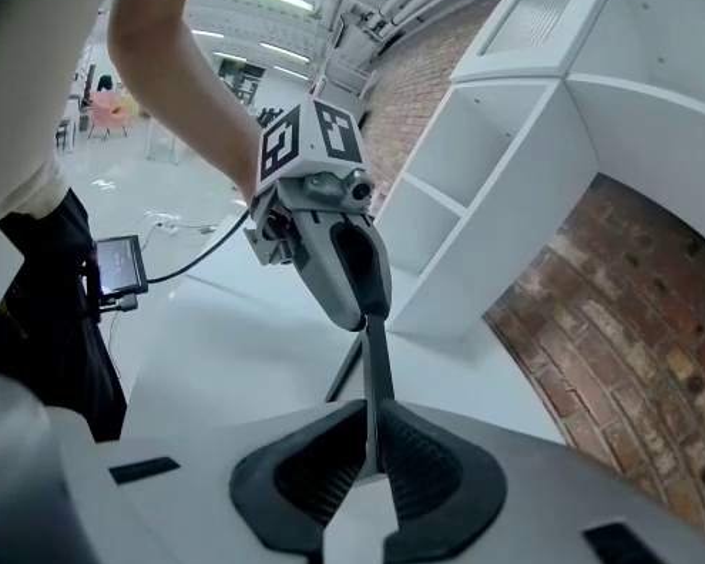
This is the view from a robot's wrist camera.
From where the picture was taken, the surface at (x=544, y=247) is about 41cm away.
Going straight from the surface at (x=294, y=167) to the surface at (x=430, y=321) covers 38cm.
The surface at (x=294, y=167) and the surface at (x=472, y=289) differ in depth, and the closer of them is the surface at (x=294, y=167).
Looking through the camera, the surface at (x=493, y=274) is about 37cm away.
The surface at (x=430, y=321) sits 42cm from the camera.
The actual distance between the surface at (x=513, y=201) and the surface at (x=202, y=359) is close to 50cm.
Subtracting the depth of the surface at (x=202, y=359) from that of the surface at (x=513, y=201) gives 4cm.
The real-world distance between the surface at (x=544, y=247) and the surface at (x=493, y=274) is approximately 21cm.
